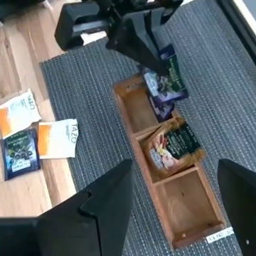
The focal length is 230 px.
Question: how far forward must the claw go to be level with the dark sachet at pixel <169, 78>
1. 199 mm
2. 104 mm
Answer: 1

